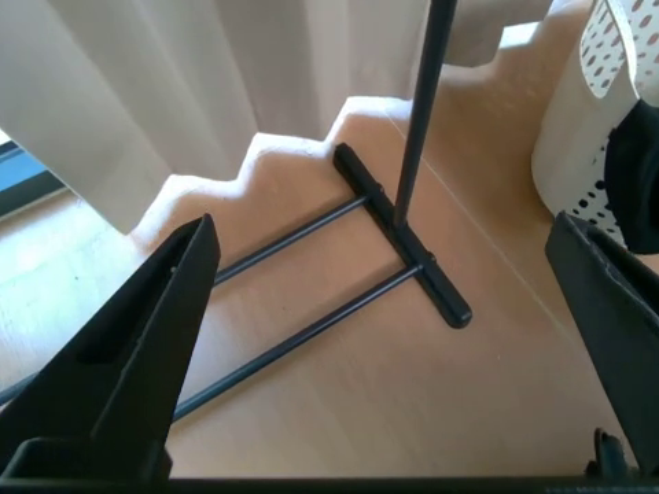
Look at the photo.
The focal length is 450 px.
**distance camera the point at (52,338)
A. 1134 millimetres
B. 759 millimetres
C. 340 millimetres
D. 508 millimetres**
B

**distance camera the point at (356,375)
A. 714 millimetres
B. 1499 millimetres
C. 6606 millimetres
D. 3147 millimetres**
A

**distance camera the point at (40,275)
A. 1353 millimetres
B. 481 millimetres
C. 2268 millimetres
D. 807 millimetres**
D

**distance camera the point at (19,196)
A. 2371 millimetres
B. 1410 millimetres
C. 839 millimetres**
C

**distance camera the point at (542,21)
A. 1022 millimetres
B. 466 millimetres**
A

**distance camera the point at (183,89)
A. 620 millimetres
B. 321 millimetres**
A

